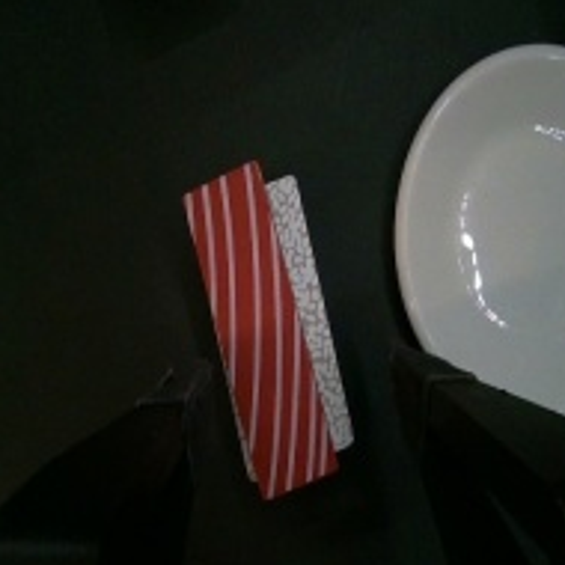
Where in the image do you see the white plate, and how far from the camera (in inches)? Answer 'absent' if you can't see it. x=536, y=224, 6.8 inches
Guess how far the spot at x=43, y=281 is from the lens. [inches] 7.0 inches
Locate the salmon sushi and estimate the distance from the camera (inches). Answer 'absent' if you can't see it. x=269, y=328, 5.8 inches
